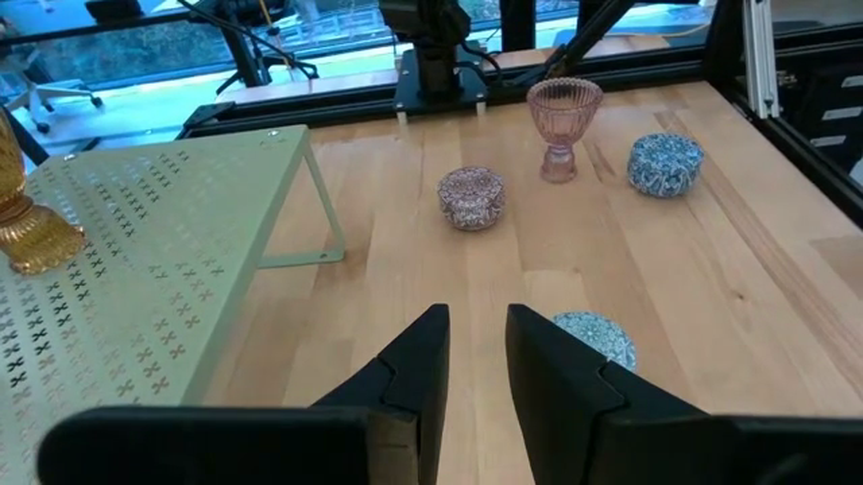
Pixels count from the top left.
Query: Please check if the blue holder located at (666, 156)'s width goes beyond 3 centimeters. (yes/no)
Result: yes
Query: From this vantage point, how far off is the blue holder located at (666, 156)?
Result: Relative to the camera, the blue holder located at (666, 156) sits at a depth of 412 millimeters.
